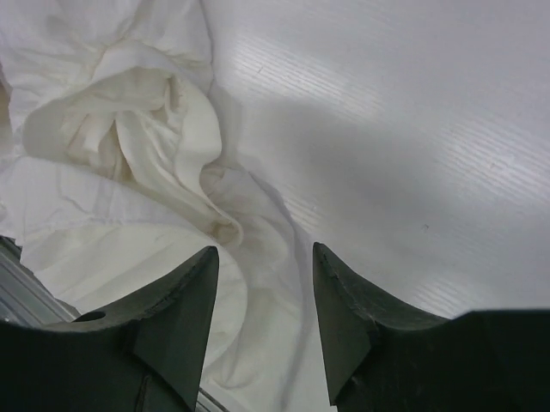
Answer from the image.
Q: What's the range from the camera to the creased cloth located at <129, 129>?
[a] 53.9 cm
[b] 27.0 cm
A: b
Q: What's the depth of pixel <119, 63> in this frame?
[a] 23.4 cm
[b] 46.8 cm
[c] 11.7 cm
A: a
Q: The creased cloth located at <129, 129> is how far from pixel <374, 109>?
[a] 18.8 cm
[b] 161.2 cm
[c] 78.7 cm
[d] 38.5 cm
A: a
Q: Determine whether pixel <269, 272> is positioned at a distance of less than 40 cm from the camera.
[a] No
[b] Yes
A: b
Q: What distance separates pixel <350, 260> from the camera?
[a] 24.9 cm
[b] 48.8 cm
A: a
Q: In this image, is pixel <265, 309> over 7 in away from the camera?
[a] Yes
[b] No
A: a
